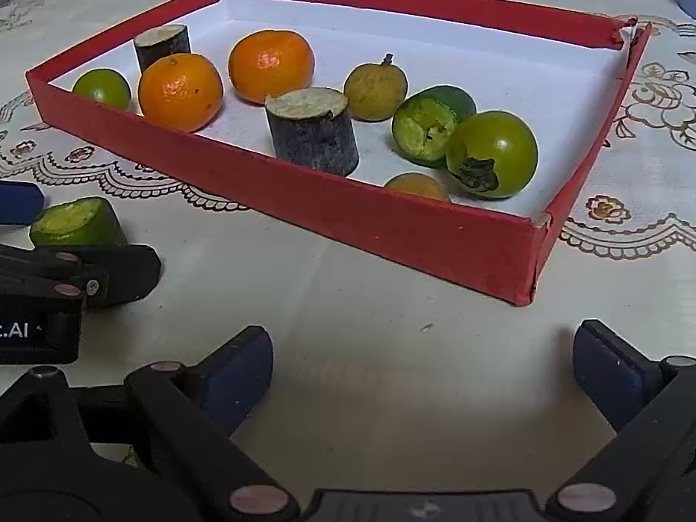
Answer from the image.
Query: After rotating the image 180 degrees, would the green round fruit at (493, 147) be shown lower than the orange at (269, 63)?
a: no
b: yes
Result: a
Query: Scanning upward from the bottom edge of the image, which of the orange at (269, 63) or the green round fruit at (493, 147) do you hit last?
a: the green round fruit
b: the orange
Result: b
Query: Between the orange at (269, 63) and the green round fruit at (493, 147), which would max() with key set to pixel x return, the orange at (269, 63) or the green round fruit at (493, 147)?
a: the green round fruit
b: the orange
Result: a
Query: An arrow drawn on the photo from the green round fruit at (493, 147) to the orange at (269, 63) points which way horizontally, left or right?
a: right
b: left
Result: b
